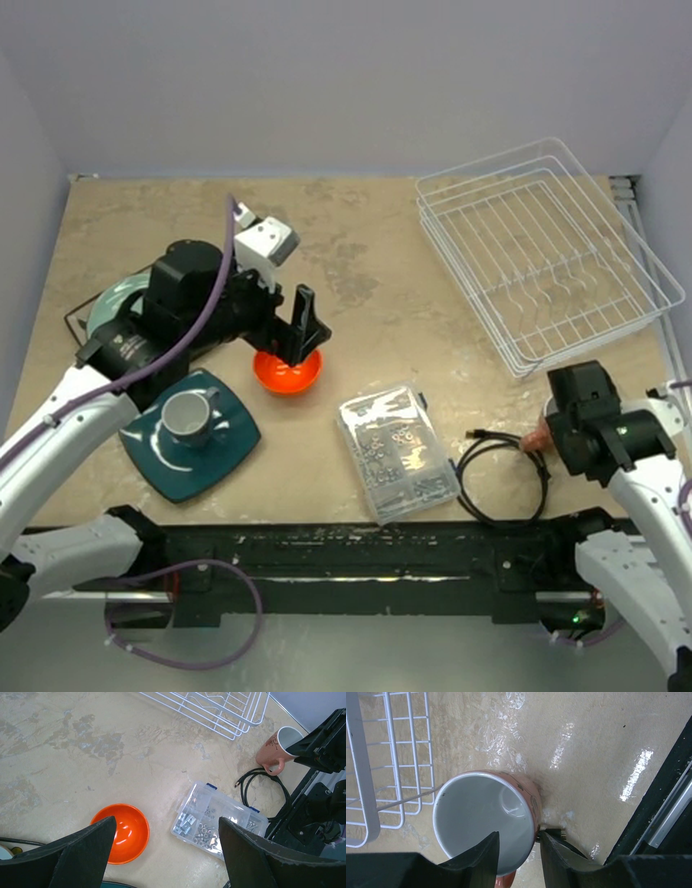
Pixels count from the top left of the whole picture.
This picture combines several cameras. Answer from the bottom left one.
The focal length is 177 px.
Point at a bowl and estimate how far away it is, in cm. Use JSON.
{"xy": [126, 831], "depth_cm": 36.2}
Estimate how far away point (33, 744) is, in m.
0.394
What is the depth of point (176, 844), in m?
0.399
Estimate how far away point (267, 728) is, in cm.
55.2
